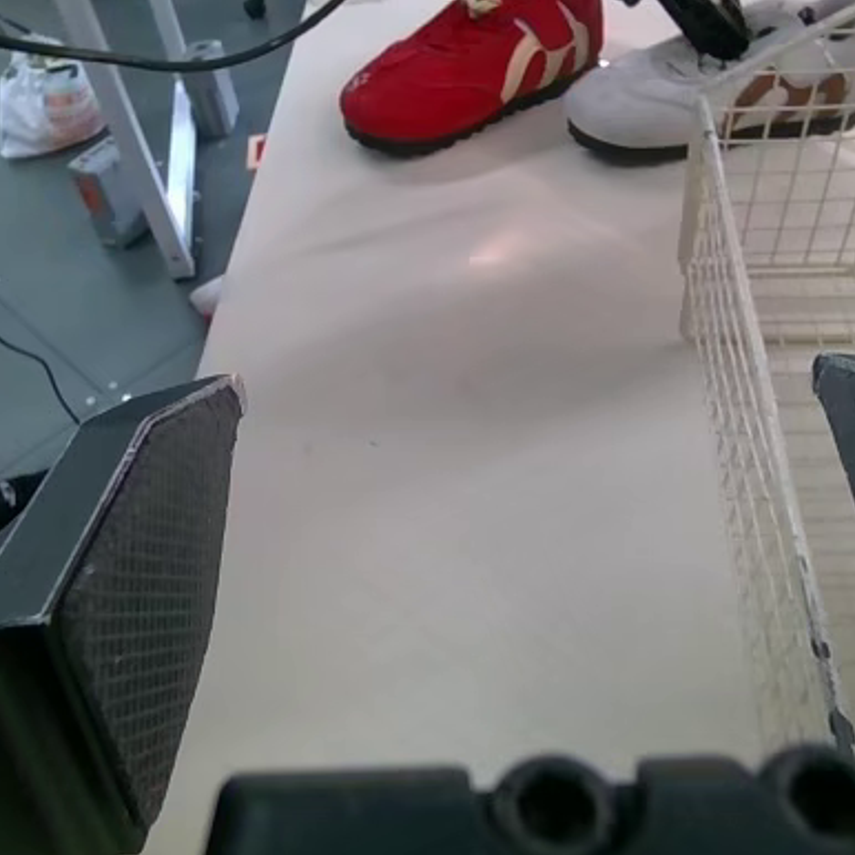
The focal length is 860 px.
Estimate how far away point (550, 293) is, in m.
0.380
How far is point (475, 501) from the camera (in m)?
0.306
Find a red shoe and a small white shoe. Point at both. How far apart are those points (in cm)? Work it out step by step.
Red shoe: at (510, 43), depth ≈ 45.2 cm
Small white shoe: at (634, 107), depth ≈ 41.8 cm
Offset in the image plane ≈ 7.3 cm
Depth offset = 45.2 - 41.8 = 3.4 cm
Straight-line distance = √(offset in the image plane² + depth offset²) = √(7.3² + 3.4²) = 8.1 cm
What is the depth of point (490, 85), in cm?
45.4
